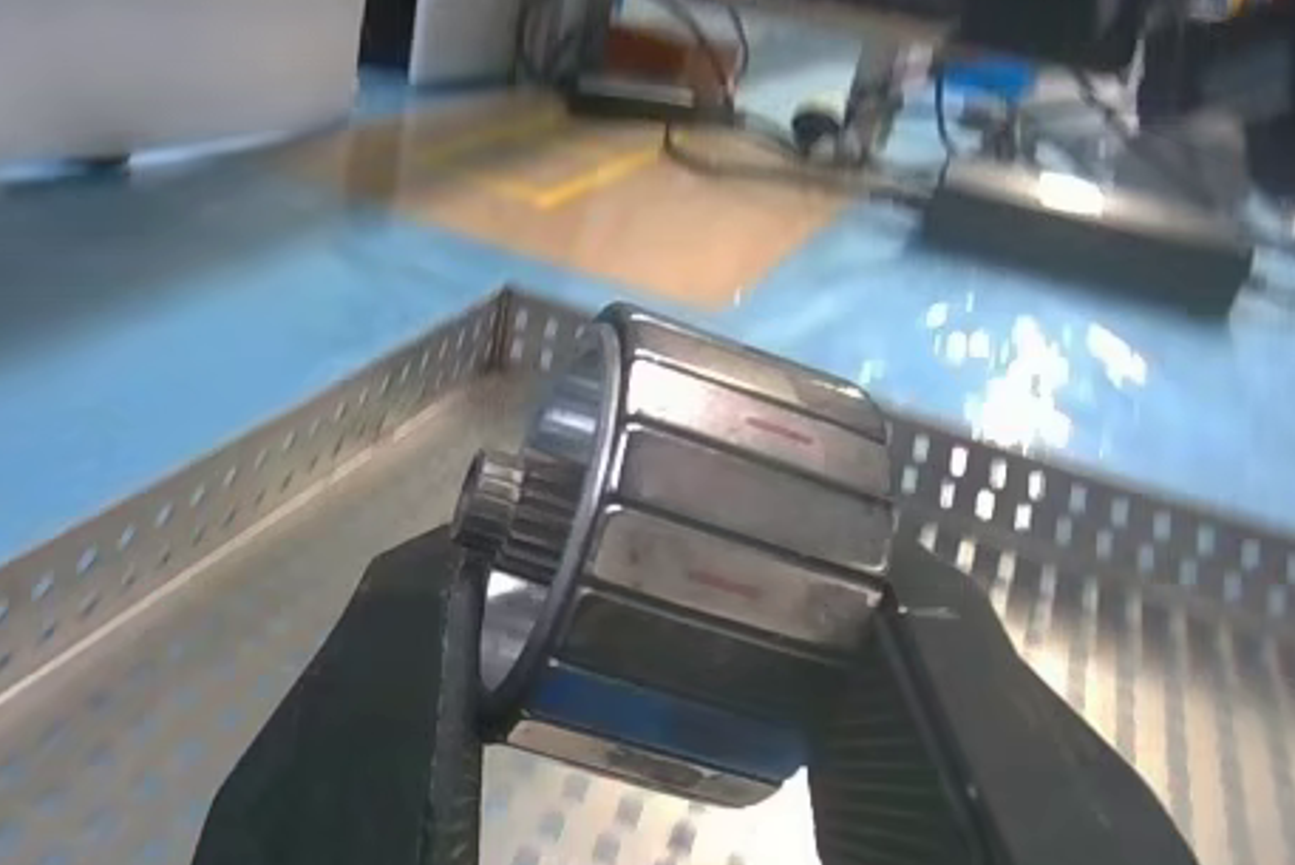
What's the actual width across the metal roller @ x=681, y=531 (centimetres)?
The width across the metal roller @ x=681, y=531 works out to 3.2 cm.
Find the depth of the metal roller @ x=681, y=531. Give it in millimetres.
The depth of the metal roller @ x=681, y=531 is 77 mm.
